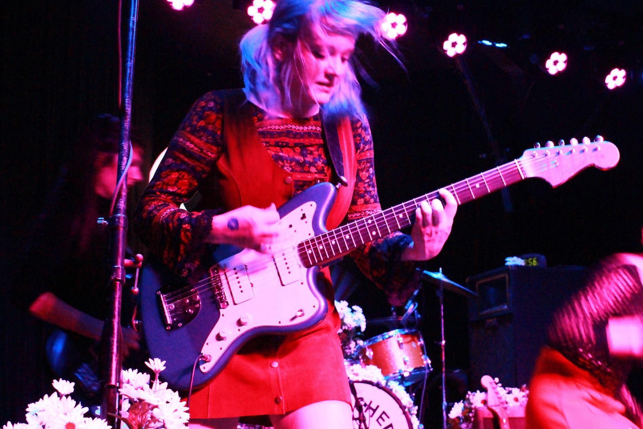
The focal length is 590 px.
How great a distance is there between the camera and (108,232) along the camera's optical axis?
1519 mm

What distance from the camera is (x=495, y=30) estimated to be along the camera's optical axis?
618 cm

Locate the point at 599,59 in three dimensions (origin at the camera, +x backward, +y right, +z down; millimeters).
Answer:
(-6449, 3031, -1688)

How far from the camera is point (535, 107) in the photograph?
24.5 feet

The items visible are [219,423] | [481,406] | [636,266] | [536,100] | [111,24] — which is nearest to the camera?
[219,423]

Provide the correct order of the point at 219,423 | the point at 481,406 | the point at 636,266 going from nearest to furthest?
the point at 219,423
the point at 636,266
the point at 481,406

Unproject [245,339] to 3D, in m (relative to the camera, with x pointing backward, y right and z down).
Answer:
(-1.68, -0.22, 0.35)

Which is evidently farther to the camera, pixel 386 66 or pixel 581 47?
pixel 386 66

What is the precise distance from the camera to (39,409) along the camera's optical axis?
1313 millimetres

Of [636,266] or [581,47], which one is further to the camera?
[581,47]

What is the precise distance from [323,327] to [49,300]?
1532mm

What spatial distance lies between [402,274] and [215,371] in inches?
25.5

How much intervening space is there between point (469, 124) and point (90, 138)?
5.68 metres

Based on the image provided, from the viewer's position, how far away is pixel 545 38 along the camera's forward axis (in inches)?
243

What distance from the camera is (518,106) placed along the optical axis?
24.3 ft

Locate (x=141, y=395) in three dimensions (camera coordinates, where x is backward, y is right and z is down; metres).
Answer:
(-1.44, -0.43, 0.44)

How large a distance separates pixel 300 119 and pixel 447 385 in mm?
5432

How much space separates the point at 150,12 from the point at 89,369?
16.8 feet

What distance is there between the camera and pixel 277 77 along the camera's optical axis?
2009 millimetres

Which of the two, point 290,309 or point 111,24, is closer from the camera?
point 290,309

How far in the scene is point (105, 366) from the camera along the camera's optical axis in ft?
4.51

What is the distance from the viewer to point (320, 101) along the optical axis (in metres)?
1.95

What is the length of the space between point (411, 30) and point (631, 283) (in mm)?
4529
